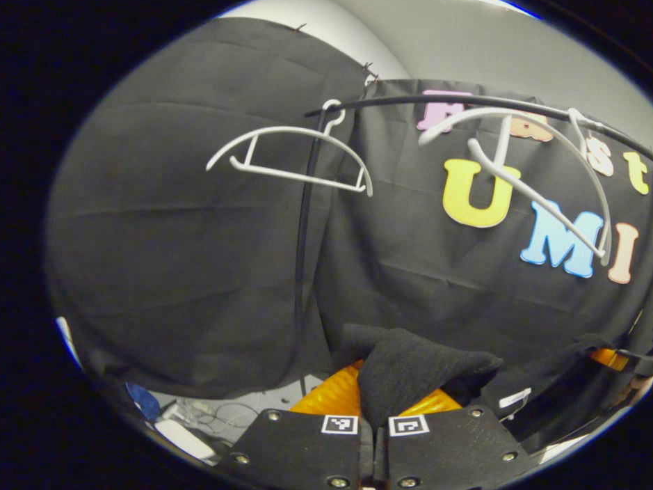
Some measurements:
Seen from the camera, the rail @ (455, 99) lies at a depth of 8.7 in.
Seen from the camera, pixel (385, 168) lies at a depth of 39.2 in.
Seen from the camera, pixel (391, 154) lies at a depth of 40.1 in.
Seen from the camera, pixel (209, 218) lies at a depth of 28.0 in.
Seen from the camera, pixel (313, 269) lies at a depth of 45.0 in.
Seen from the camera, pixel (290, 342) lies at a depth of 42.6 in.
